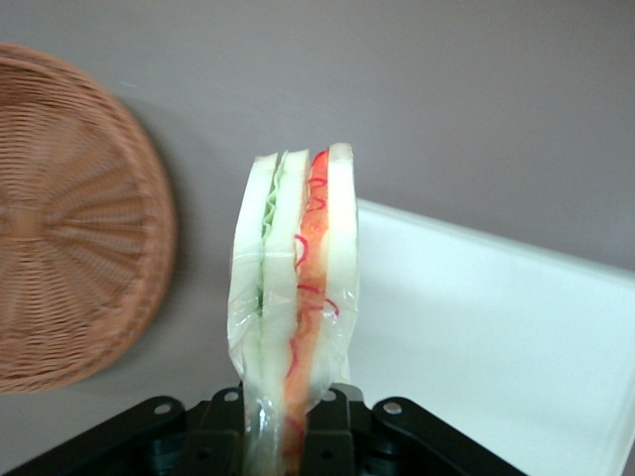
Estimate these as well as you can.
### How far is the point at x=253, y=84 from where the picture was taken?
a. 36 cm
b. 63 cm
a.

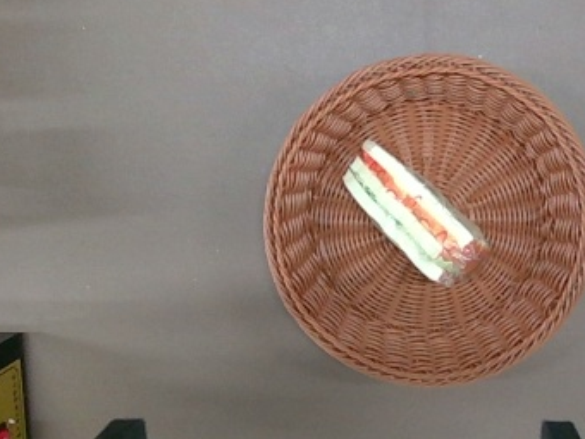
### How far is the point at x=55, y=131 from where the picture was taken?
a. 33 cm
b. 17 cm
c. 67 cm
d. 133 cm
c.

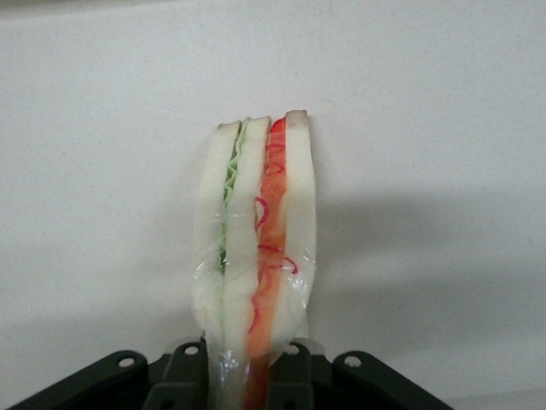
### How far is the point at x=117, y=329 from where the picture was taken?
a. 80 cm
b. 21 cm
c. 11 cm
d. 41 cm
b.

